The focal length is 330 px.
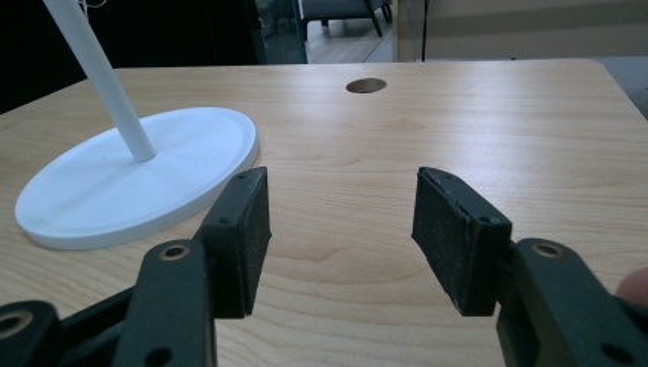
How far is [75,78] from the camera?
3.874ft

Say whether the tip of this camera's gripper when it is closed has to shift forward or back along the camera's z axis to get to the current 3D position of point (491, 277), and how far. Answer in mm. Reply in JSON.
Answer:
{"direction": "back", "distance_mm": 36}

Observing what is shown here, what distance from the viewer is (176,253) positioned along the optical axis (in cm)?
7.2

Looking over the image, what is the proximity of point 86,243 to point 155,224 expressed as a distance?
0.049 metres

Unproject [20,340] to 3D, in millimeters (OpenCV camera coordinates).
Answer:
(-46, 24, 51)

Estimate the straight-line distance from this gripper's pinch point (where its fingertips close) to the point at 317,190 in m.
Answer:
0.139

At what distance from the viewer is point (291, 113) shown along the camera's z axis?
36.9 centimetres

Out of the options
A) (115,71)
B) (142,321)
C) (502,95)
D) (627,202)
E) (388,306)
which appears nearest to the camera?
(142,321)

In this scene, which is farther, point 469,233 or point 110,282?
point 110,282

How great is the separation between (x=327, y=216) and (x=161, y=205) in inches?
4.87

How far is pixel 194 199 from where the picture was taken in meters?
0.244

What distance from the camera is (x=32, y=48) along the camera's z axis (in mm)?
1058

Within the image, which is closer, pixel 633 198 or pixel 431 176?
pixel 431 176

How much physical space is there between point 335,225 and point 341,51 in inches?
115.61

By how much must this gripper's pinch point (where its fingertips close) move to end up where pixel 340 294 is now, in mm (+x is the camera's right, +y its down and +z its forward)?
(0, 52, 63)

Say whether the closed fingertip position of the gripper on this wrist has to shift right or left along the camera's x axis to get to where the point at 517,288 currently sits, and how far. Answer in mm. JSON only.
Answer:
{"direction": "right", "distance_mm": 31}

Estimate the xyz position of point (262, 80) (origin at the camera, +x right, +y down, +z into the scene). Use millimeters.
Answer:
(-87, -147, 473)

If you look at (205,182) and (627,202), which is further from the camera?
(205,182)

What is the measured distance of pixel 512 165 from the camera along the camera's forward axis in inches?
9.60

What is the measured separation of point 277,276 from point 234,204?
0.118m

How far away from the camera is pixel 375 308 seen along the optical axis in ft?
0.546

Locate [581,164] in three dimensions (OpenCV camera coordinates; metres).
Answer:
(0.185, -0.013, 0.236)

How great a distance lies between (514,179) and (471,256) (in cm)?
18.6

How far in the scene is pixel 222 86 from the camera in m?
0.477

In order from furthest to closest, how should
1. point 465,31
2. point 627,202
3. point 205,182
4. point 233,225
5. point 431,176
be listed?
point 465,31 > point 205,182 > point 627,202 > point 431,176 > point 233,225

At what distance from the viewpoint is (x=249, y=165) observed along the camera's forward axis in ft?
0.942
